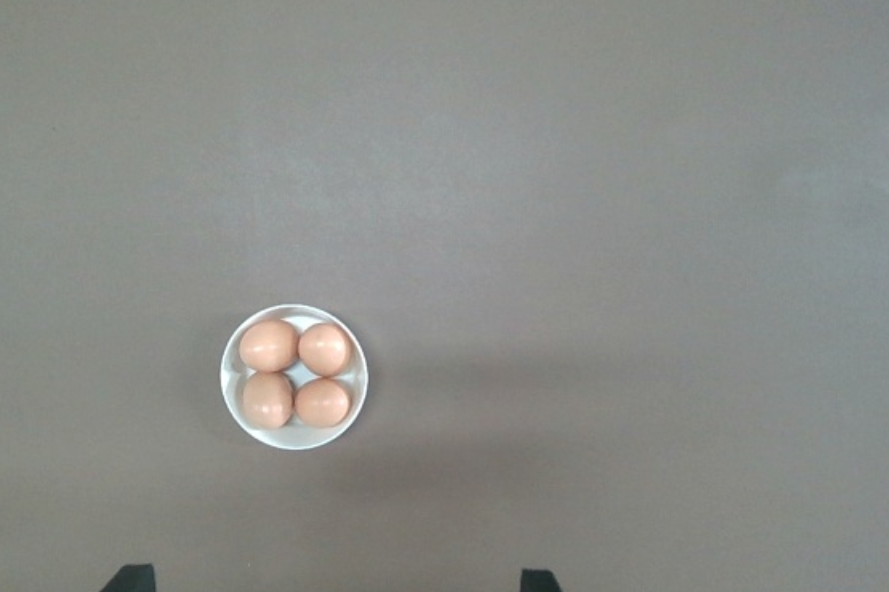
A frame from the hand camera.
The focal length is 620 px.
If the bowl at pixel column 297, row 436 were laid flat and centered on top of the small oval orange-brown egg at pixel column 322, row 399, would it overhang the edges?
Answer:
yes
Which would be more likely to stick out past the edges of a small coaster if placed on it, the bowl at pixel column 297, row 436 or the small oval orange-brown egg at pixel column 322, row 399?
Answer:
the bowl
